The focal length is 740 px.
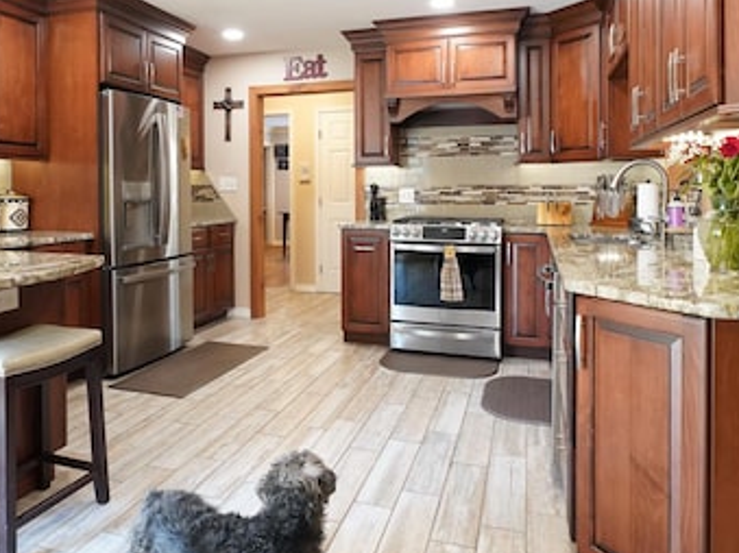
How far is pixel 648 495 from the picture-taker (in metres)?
1.89

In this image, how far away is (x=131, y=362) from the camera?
4569 mm

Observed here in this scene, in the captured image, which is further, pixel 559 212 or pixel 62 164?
pixel 559 212

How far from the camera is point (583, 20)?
5.29 metres

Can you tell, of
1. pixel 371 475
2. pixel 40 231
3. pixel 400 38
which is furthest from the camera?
pixel 400 38

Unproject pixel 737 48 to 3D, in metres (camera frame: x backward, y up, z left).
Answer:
(-1.92, 0.53, -0.86)

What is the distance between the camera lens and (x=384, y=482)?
2922mm

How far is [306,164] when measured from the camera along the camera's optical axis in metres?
8.40

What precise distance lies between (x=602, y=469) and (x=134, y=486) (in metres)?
1.70

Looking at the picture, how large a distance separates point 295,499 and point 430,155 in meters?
4.84

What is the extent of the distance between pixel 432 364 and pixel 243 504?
2.63 metres

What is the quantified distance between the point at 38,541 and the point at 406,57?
14.2 ft

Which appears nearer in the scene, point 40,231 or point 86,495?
point 86,495

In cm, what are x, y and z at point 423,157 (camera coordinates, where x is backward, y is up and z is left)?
(-615, 95, -41)

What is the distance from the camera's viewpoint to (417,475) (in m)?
3.01

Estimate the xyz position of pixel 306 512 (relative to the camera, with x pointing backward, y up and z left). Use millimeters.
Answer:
(-1570, -515, 140)

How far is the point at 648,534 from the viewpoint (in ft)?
6.18

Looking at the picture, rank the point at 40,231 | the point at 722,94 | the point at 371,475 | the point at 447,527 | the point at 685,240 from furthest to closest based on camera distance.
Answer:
the point at 40,231
the point at 685,240
the point at 371,475
the point at 447,527
the point at 722,94

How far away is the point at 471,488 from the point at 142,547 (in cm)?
155

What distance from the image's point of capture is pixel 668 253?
3.15m

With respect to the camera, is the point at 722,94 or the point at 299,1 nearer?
the point at 722,94

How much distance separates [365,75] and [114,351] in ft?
9.50

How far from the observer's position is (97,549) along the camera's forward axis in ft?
7.24
